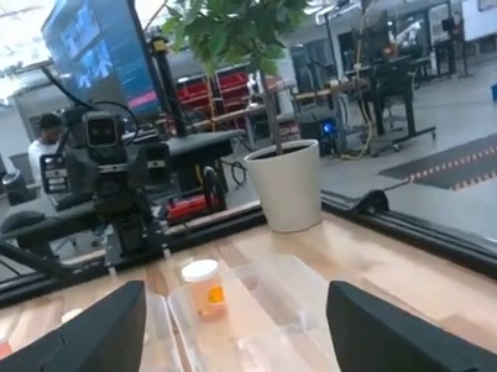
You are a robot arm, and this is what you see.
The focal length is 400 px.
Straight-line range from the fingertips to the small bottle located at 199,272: 41cm.
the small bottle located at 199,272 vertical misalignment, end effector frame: Down 18cm.
